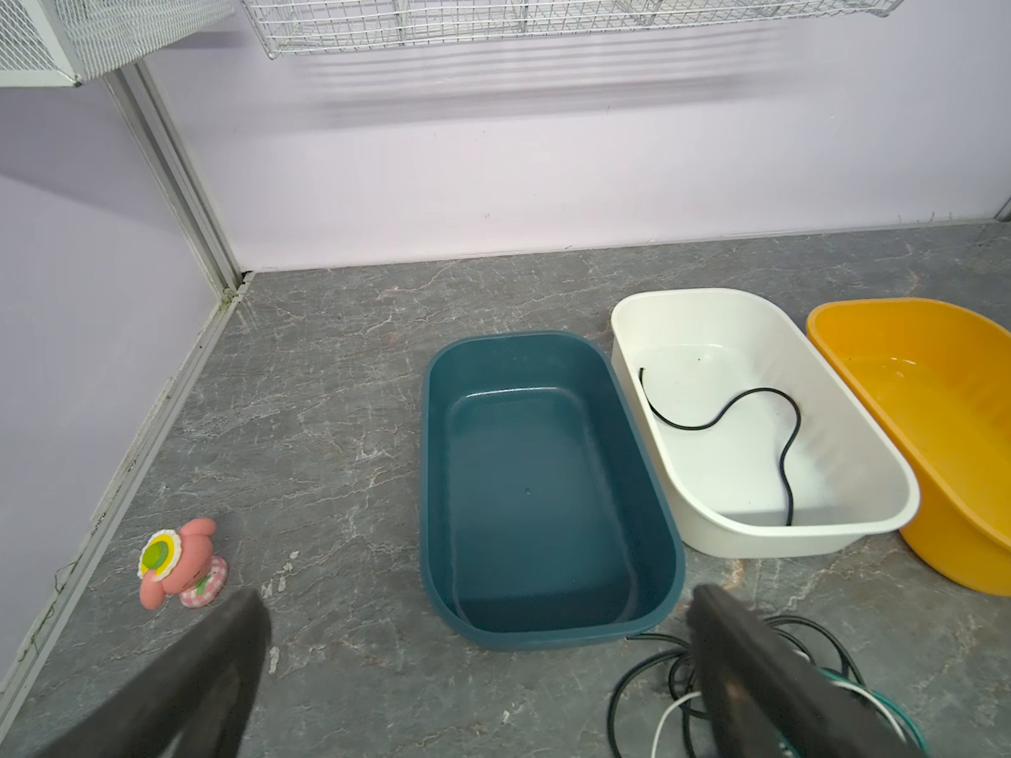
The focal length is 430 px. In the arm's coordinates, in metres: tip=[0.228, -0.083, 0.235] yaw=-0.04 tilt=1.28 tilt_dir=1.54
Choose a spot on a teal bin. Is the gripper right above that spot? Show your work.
Teal bin: pixel (550, 535)
Spot straight below the gripper: below the image
Gap right in the image ≈ 0.061 m
Gap up in the image ≈ 0.129 m
Image right, in the arm's axes = (cos(yaw), sin(yaw)) = (cos(-0.04), sin(-0.04)) = (0.999, -0.040)
Image up, in the arm's axes = (-sin(yaw), cos(yaw)) = (0.040, 0.999)
Move = gap right · image right + gap up · image up = 0.061 · (0.999, -0.040) + 0.129 · (0.040, 0.999) = (0.066, 0.126) m
Goal = tip + move = (0.228, -0.083) + (0.066, 0.126) = (0.294, 0.043) m
Distance to move = √(0.066² + 0.126²) = 0.142 m
Lined up (within 0.02 m)? 0.142 ≥ 0.02, so no
